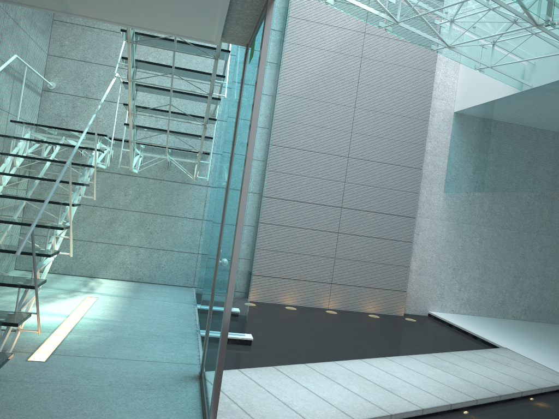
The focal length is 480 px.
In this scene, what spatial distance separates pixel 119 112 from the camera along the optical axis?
5570mm

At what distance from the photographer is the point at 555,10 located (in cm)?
351

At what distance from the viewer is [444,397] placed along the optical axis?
3.13 meters

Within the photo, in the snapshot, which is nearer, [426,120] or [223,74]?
[223,74]

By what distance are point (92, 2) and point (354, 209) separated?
4088 millimetres

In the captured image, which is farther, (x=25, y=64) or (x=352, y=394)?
(x=25, y=64)

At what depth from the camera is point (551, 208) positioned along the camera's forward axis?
6.70m

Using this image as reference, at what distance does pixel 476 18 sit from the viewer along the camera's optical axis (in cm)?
423

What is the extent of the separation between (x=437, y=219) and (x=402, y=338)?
2.05 meters

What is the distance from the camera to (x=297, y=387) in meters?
2.96

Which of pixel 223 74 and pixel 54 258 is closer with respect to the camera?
pixel 223 74

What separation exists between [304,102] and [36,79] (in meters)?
2.98

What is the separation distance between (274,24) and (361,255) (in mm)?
3091

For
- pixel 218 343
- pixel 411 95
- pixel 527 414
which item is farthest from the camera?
pixel 411 95

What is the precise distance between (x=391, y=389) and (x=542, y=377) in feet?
5.36

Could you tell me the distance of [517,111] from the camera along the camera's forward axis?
516 centimetres

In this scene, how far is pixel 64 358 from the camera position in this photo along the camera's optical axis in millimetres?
2919

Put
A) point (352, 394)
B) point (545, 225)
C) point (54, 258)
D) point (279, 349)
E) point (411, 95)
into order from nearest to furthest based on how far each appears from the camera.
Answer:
point (352, 394) < point (279, 349) < point (54, 258) < point (411, 95) < point (545, 225)

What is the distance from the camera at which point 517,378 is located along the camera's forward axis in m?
3.79

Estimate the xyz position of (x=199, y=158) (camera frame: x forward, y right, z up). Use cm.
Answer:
(456, -75, 32)

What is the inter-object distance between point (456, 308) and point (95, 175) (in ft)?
15.9

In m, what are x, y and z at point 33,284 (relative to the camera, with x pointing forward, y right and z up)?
(2.87, -1.46, -0.55)

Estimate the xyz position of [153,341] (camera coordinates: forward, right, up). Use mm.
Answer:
(3486, -907, -1071)
